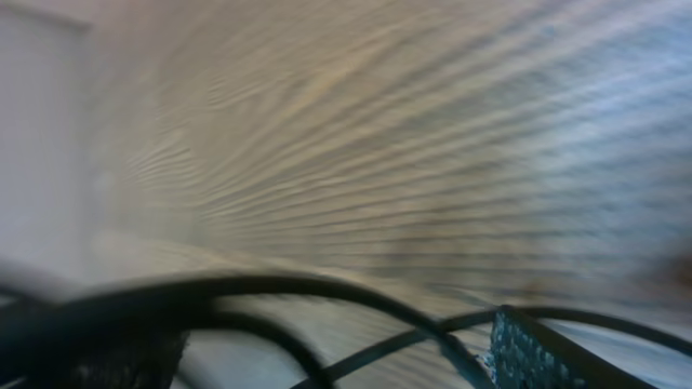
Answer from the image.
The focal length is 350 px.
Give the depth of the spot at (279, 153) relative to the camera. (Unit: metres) 0.243 metres
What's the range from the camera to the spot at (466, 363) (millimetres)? 150 millimetres
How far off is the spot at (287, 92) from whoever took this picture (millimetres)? 236 millimetres
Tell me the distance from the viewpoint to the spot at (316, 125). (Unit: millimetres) 216 millimetres
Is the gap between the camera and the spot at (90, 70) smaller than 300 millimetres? no
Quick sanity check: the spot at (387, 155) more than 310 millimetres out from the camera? no
